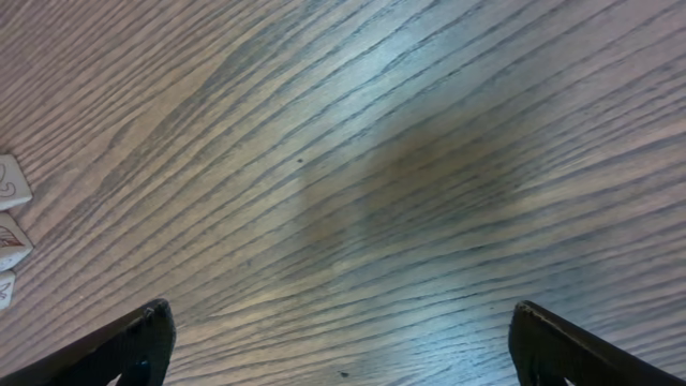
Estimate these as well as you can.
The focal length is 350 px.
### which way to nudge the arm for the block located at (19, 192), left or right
Left.

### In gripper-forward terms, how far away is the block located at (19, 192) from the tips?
12.0 cm.

